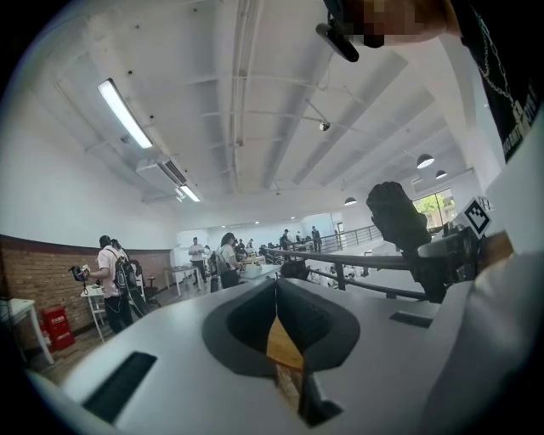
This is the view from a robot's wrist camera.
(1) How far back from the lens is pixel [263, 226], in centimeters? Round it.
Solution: around 570 cm
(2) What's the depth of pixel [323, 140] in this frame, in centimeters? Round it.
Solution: around 299 cm
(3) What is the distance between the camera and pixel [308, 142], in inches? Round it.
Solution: around 118 in
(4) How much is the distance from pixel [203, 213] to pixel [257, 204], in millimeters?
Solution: around 2081 mm
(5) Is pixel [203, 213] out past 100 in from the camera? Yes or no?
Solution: yes
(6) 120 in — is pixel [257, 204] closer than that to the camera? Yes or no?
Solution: no
